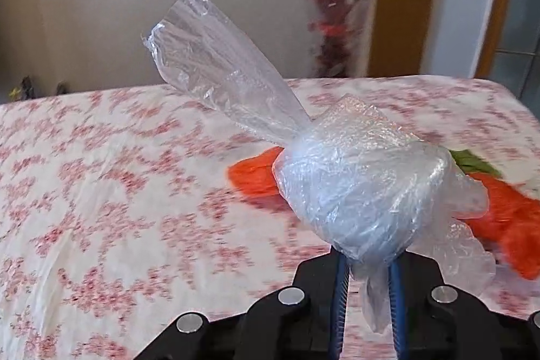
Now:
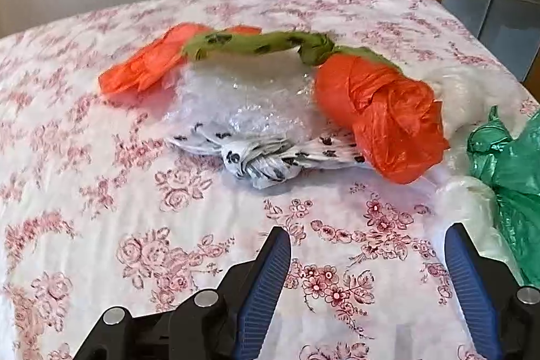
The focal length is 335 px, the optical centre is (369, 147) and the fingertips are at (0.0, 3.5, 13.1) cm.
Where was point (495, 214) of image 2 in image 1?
out of view
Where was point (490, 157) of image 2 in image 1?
out of view
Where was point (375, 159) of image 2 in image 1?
[514, 264]
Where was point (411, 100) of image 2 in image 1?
[536, 219]
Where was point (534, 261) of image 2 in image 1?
out of view
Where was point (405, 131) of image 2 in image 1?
[535, 243]
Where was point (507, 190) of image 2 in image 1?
out of view
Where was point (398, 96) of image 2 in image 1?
[528, 216]
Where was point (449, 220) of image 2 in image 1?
out of view
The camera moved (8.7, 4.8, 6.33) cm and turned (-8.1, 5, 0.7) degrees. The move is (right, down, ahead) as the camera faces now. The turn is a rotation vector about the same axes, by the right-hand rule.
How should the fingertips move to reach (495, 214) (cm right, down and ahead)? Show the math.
Match in image 1: out of view, so can't triangulate
Depth by eye ≈ 17.3 cm
Right of the camera ≈ 7.0 cm
Down from the camera ≈ 3.7 cm
From the fingertips = (right, down, depth) - fingertips = (7.0, 3.7, 17.3) - (0.0, 3.5, 13.1) = (7.0, 0.2, 4.2) cm
Would the fingertips close on that exact spot? no
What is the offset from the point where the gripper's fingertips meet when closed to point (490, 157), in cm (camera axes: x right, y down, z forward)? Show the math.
Match in image 1: out of view, so can't triangulate
Depth by eye ≈ 20.1 cm
Right of the camera ≈ 7.6 cm
Down from the camera ≈ 0.6 cm
From the fingertips = (right, down, depth) - fingertips = (7.6, 0.6, 20.1) - (0.0, 3.5, 13.1) = (7.6, -2.9, 7.0) cm
Would the fingertips close on that exact spot? no
